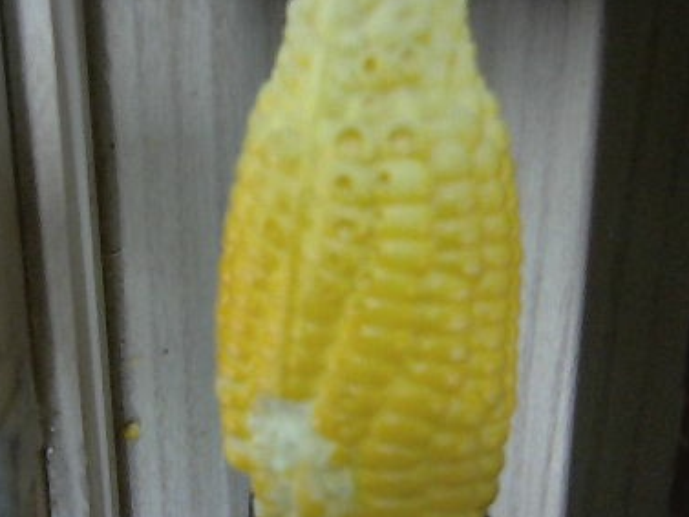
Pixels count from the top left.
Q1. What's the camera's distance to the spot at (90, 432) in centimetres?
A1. Approximately 19.0 centimeters.

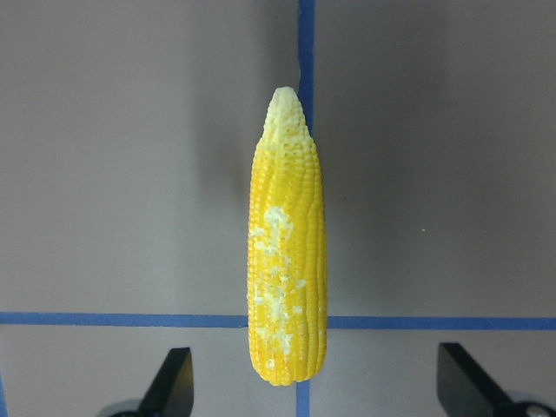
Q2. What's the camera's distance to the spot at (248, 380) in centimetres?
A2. Approximately 30.9 centimeters.

